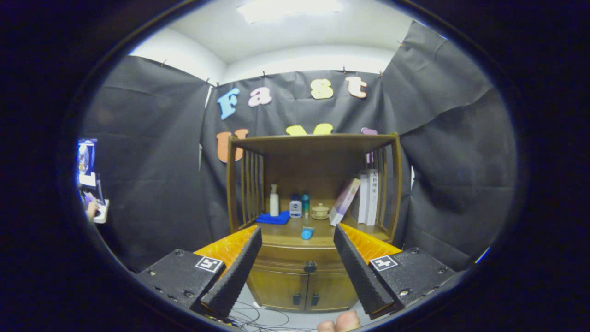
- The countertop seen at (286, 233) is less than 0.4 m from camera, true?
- no
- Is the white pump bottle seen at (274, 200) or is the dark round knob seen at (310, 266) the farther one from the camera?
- the white pump bottle
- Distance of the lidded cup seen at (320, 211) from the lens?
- 0.663 m
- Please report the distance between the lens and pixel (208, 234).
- 1.064 m
